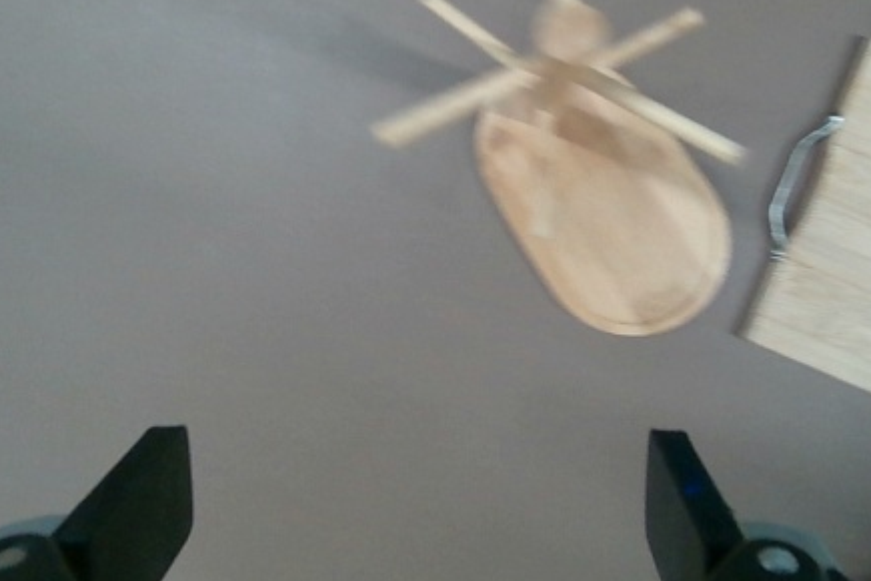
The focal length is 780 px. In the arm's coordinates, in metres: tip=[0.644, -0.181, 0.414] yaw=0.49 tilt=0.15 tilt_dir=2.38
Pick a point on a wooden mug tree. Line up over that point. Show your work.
Wooden mug tree: pixel (605, 201)
Where the gripper would land: (483, 296)
Offset right in the picture: about 0.092 m
Offset up in the picture: about 0.070 m
Picture right, in the arm's axes = (cos(yaw), sin(yaw)) = (cos(0.49), sin(0.49)) = (0.882, 0.471)
Picture up, in the arm's axes = (-sin(yaw), cos(yaw)) = (-0.471, 0.882)
Move = offset right * picture right + offset up * picture up = 0.092 * (0.882, 0.471) + 0.070 * (-0.471, 0.882) = (0.048, 0.105) m
Target = tip + move = (0.644, -0.181) + (0.048, 0.105) = (0.692, -0.076) m
Length of the move = sqrt(0.048^2 + 0.105^2) = 0.115 m
Lined up to begin with (within 0.02 m)? 0.115 >= 0.02, so no
